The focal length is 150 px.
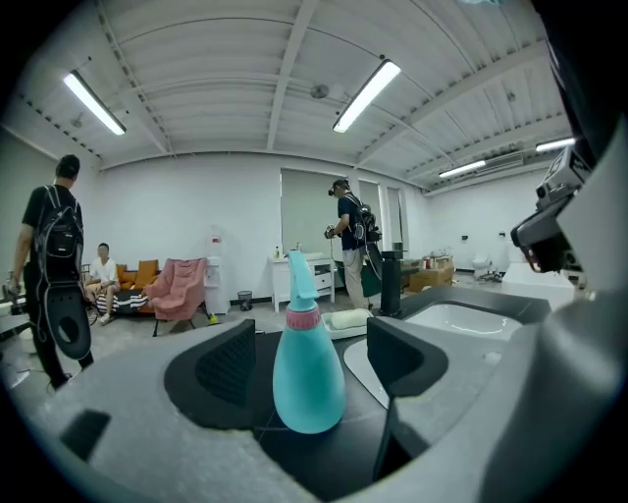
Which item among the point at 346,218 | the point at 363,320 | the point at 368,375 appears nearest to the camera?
the point at 368,375

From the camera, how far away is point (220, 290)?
1.900m

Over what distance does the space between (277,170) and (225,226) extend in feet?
4.646

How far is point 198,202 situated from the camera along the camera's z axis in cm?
207.7

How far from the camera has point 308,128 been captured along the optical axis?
207.1 centimetres

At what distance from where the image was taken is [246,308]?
2.107 metres

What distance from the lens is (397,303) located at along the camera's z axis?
374 mm

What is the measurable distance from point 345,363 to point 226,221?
8.627 ft

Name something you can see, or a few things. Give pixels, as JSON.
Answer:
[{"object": "pink collar", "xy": [303, 319]}]

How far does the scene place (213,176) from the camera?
215.8 cm

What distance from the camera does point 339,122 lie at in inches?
63.43

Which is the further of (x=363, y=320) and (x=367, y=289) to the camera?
(x=367, y=289)

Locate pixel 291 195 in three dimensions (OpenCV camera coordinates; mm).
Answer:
(-429, -1028, 2761)

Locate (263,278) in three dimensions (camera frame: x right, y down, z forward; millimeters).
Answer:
(-874, 509, 2461)

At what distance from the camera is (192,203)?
2.039 meters

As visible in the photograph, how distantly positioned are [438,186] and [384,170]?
242.2 cm

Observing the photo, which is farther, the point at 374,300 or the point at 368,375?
the point at 374,300

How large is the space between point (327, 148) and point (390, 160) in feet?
5.194
